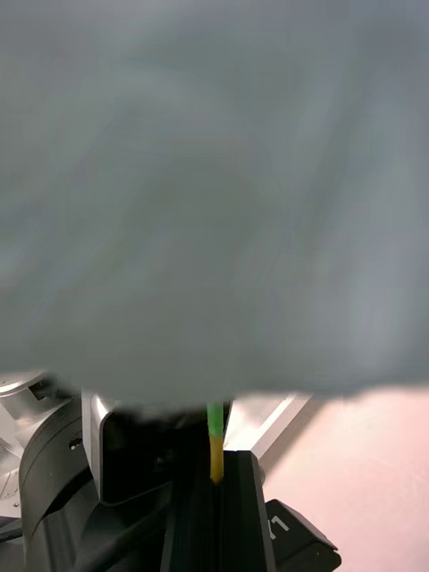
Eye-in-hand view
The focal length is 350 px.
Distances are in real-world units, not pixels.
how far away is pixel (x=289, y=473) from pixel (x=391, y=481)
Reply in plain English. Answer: They're about 119 mm apart.
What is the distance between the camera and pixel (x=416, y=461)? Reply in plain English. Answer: Depth: 344 mm.
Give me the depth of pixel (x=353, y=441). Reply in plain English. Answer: The camera is 399 mm from pixel (x=353, y=441).
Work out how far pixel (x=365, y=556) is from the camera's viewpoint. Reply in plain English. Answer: Looks like 316 mm.
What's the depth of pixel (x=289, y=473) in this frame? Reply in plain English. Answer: Roughly 423 mm from the viewpoint.
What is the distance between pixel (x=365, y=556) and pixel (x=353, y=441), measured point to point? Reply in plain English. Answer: Straight line: 109 mm.
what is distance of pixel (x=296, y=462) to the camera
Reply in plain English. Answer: Roughly 426 mm from the viewpoint.
